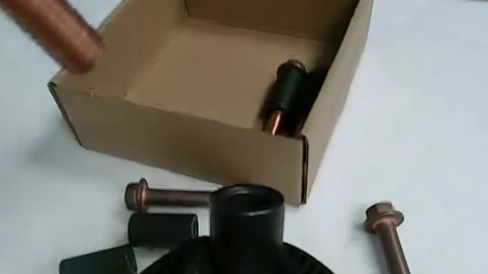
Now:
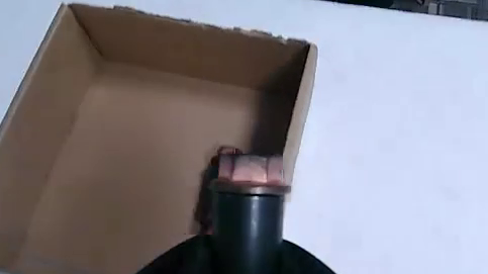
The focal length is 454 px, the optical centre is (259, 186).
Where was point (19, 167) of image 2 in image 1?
[114, 64]
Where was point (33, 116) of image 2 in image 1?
[131, 30]
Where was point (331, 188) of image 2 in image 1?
[384, 108]
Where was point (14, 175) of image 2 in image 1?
[109, 68]
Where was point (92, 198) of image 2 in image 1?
[169, 104]
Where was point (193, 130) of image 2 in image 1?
[260, 64]
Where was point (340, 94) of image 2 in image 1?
[392, 45]
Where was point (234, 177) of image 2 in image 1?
moved
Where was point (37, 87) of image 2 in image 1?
[138, 7]
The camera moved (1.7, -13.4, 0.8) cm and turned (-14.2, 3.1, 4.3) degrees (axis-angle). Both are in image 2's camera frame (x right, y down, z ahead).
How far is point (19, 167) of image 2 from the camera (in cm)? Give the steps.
In image 1: (114, 64)
Lens distortion: small
With the camera's turn undone = (114, 64) rotated by (14.2, -3.1, -4.3) degrees = (55, -58)
Parallax in y = -58 - 167 = -225 px
Pixels from centre = -58 - 186 = -244 px
Depth = (focal length · move down - pixels from centre · move ahead) / parallax = (454 · (-13.4) - (-244) · 0.8) / (-225) = (-6083.6 - (-195.2)) / (-225) = -5888.4 / (-225) = 26.2 cm
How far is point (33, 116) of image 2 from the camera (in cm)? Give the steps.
In image 1: (131, 30)
Lens distortion: small
With the camera's turn undone = (131, 30) rotated by (14.2, -3.1, -4.3) degrees = (68, -102)
Parallax in y = -102 - 116 = -218 px
Pixels from centre = -102 - 186 = -288 px
Depth = (focal length · move down - pixels from centre · move ahead) / parallax = (454 · (-13.4) - (-288) · 0.8) / (-218) = (-6083.6 - (-230.4)) / (-218) = -5853.2 / (-218) = 26.8 cm
